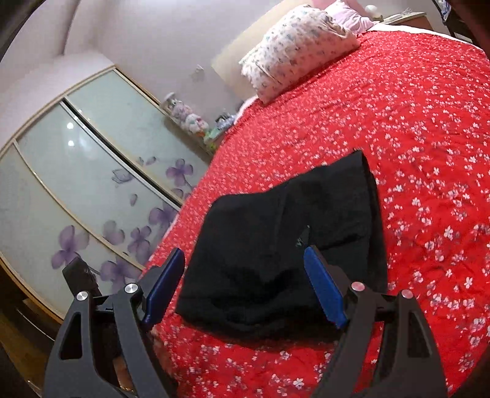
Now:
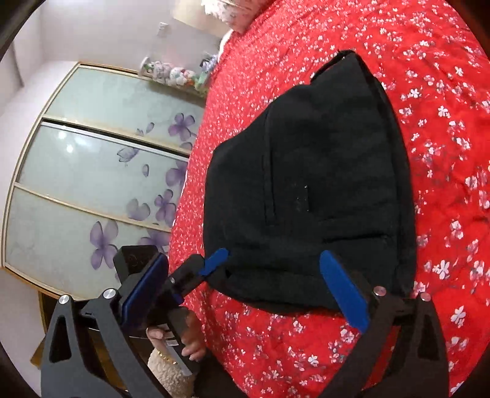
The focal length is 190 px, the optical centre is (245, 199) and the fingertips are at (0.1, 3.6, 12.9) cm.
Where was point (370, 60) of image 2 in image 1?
[372, 159]
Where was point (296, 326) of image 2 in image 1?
[283, 355]
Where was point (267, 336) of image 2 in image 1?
[249, 366]
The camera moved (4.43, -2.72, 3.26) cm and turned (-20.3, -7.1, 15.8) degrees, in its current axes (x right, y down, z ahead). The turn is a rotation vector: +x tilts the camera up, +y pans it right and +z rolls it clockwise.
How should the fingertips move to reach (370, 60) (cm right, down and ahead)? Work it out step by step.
In image 1: (372, 159)
Lens distortion: too large to triangulate
Depth by eye ≈ 13.4 cm
Right of the camera ≈ 14.2 cm
Down from the camera ≈ -15.9 cm
Offset = (right, down, depth) - fingertips = (14.2, -15.9, 13.4) - (0.1, 3.6, 12.9) = (14.1, -19.5, 0.5) cm
If I closed now, would that point be between the fingertips? no
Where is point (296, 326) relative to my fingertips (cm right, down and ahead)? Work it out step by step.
In image 1: (283, 355)
Lens distortion: too large to triangulate
Depth by eye ≈ 13.6 cm
Right of the camera ≈ 4.5 cm
Down from the camera ≈ 11.3 cm
Offset = (right, down, depth) - fingertips = (4.5, 11.3, 13.6) - (0.1, 3.6, 12.9) = (4.4, 7.7, 0.7) cm
If I closed now, would that point be between the fingertips? no
